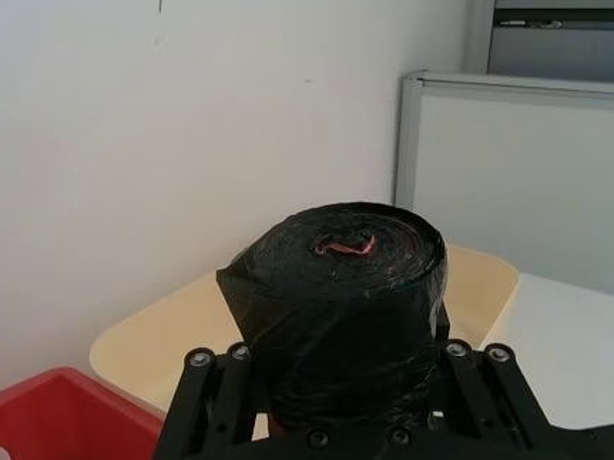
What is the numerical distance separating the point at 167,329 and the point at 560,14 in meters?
0.77

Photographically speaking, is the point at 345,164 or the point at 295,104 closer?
the point at 295,104

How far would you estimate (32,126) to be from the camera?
1.314 feet

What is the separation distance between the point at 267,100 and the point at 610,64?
59.4 centimetres

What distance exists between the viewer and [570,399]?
51.7cm

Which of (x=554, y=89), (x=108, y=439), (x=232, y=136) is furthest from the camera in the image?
(x=554, y=89)

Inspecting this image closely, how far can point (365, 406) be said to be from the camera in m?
0.14

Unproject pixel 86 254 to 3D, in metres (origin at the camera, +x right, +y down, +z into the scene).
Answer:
(-0.181, 0.020, 0.465)

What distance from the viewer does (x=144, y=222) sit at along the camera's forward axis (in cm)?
50.6

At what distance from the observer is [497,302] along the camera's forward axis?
1.937 ft

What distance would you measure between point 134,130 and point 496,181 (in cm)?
54.7

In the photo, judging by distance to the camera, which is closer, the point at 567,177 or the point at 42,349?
the point at 42,349

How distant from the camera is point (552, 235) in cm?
80.1

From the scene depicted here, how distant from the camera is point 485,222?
848 mm

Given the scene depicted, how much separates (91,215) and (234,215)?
0.566 feet

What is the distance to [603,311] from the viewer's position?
69.5cm

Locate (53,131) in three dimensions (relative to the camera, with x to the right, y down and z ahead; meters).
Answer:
(-0.183, -0.071, 0.414)

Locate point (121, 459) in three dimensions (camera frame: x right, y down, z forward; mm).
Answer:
(-125, 155, 372)

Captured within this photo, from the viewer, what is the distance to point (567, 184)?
0.77 m

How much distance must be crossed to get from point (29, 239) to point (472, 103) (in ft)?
2.02

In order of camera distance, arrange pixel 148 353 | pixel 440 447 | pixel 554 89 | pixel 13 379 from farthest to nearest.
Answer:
pixel 554 89, pixel 148 353, pixel 13 379, pixel 440 447

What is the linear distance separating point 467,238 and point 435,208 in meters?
0.07

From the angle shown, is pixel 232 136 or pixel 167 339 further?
pixel 232 136
